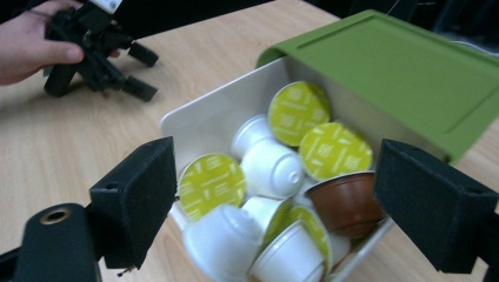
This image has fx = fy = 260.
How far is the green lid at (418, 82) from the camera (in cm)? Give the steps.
Physical span ~ 13.6 cm
Endpoints: (314, 30), (492, 120)
Span in pixels = sqrt((492 - 314)**2 + (120 - 30)**2) = 199 px
Distance = focal length * physical span / span in pixels = 260 * 13.6 / 199 = 17.8 cm
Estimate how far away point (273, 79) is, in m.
0.215
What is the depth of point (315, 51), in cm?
20.2
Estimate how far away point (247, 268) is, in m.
0.161
